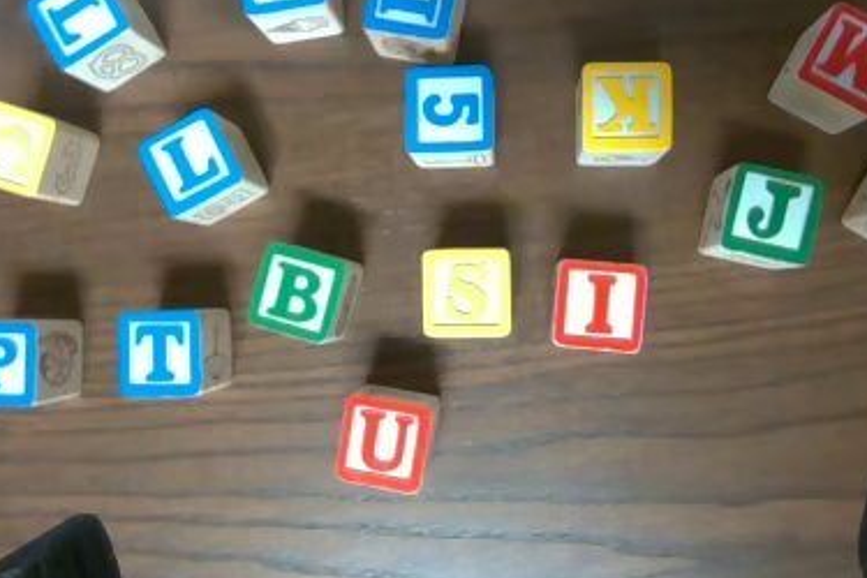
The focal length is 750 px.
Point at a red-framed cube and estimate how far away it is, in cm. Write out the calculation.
Pixel: (597, 287)
Edges: (556, 303), (644, 310)
Apparent size = sqrt((644 - 556)^2 + (310 - 303)^2) = 88 px
True size: about 3.0 cm
Depth = focal length * true size / apparent size = 750 * 3.0 / 88 = 25.6 cm
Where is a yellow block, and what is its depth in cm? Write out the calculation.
Pixel: (463, 271)
Edges: (424, 292), (512, 292)
Apparent size = 512 - 424 = 88 px
True size: about 3.0 cm
Depth = focal length * true size / apparent size = 750 * 3.0 / 88 = 25.6 cm
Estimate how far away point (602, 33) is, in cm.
28.6
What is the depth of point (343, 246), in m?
0.291
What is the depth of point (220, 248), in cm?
29.5
